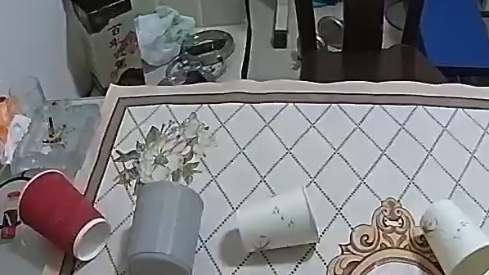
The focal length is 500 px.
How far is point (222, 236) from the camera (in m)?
0.628
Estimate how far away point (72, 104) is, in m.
0.793
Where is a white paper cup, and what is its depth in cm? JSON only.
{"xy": [464, 250], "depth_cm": 51.1}
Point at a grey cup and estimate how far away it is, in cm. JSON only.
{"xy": [159, 245], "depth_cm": 54.2}
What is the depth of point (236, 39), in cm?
139.2
